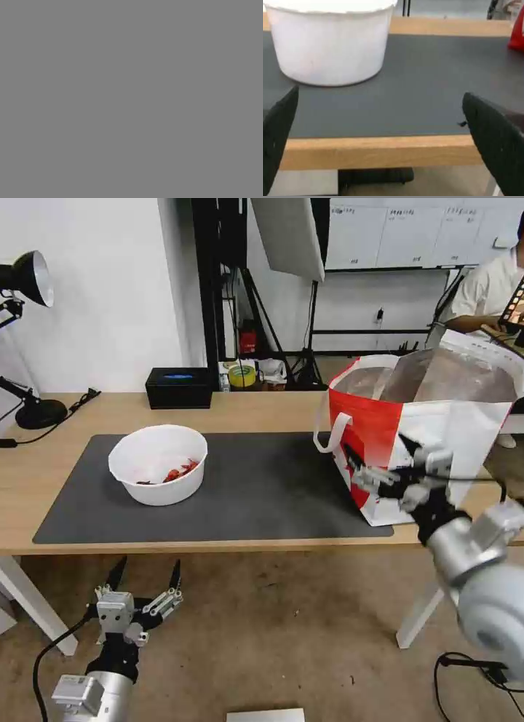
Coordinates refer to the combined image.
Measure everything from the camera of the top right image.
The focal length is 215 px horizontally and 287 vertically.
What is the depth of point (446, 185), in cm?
130.3
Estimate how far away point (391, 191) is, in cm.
125.1
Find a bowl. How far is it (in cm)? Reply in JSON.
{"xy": [328, 43], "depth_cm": 30.5}
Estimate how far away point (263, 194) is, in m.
0.09
